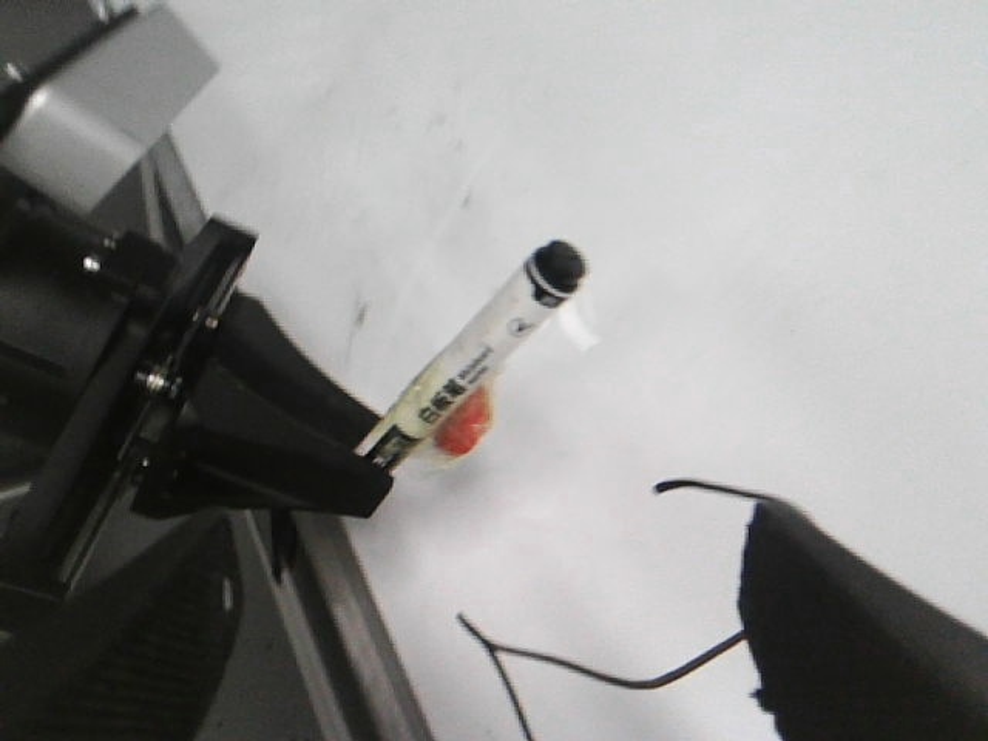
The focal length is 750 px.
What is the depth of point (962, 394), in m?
0.225
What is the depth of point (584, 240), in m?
0.312
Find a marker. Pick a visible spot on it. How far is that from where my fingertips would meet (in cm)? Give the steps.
Where the fingertips would meet: pixel (504, 559), depth ≈ 11.7 cm
Marker: pixel (550, 274), depth ≈ 18.8 cm
Ahead = object depth - fingertip depth = 18.8 - 11.7 = 7.1 cm
Right of the fingertips ≈ 1.2 cm
Down from the fingertips ≈ -5.2 cm
Straight-line distance = √(ahead² + right² + down²) = √(7.1² + 1.2² + (-5.2)²) = 8.9 cm
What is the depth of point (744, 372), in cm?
26.1
